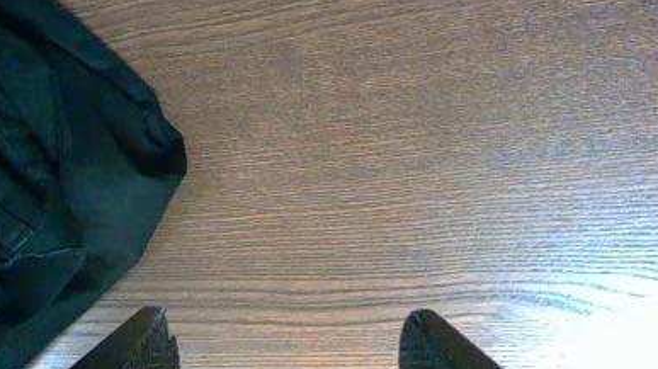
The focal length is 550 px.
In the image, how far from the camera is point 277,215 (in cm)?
32.2

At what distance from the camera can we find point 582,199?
298 millimetres

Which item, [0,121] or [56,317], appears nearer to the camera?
[0,121]

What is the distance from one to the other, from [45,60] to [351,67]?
0.582 feet

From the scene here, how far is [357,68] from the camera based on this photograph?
29.9cm

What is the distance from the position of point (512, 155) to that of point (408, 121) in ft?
0.185

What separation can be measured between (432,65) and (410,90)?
0.058 feet

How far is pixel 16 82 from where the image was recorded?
29.8 cm

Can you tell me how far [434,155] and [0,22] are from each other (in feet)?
0.851

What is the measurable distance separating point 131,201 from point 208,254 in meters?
0.055

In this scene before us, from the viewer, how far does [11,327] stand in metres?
0.336

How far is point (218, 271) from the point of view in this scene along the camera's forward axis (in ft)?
1.098

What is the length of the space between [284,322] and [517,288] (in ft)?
0.436

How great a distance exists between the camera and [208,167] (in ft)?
1.056

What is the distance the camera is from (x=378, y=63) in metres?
0.297

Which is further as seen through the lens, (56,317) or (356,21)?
(56,317)

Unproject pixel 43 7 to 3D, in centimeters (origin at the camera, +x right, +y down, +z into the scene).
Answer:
(-16.8, -10.3, 30.3)

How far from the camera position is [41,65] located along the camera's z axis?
0.301m

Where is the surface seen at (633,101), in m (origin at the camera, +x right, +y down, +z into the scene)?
(0.152, -0.042, 0.285)

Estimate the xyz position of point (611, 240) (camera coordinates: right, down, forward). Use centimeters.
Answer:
(14.5, 2.8, 30.0)
